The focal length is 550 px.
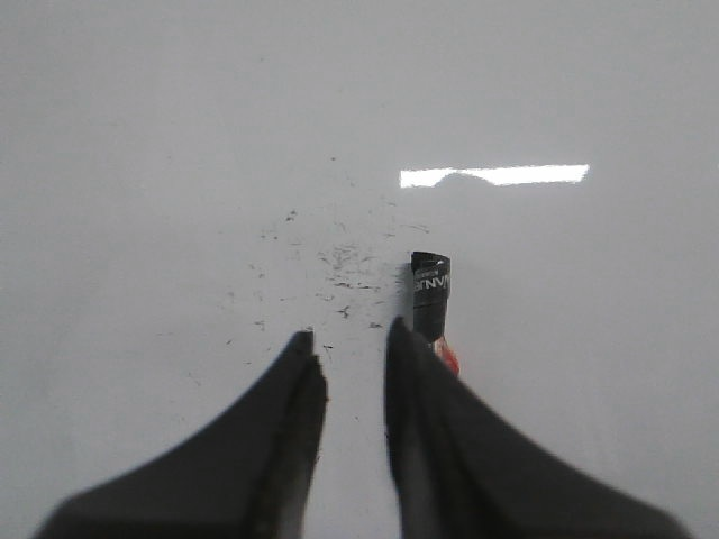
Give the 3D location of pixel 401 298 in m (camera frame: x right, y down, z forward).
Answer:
(0.024, 0.031, 0.323)

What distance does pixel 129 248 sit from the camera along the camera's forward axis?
32.3 centimetres

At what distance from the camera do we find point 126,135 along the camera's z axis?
12.51 inches

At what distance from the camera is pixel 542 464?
72mm

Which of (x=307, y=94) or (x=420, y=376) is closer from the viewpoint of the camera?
(x=420, y=376)

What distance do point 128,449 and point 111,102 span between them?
0.203m

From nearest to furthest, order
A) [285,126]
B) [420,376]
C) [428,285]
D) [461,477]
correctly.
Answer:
[461,477], [420,376], [428,285], [285,126]

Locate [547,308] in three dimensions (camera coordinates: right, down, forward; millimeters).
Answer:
(109, 37, 323)

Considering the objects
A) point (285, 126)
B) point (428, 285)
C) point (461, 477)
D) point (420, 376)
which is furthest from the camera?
point (285, 126)

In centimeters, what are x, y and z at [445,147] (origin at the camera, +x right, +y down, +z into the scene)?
(4.9, -5.6, 31.6)

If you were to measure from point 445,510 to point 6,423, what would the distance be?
0.345 m

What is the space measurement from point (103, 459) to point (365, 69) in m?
0.275

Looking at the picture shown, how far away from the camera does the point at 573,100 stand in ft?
1.031

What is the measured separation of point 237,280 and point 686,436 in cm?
28.0

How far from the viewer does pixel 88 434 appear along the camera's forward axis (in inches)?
12.94

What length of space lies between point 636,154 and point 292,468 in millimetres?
299

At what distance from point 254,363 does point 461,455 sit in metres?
0.266

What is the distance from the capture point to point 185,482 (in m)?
0.062

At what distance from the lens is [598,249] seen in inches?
12.63

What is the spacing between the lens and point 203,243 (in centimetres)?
32.1

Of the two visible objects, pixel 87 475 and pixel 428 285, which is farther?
pixel 87 475

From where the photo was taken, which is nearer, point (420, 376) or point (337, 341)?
point (420, 376)

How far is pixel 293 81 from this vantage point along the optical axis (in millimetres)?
314
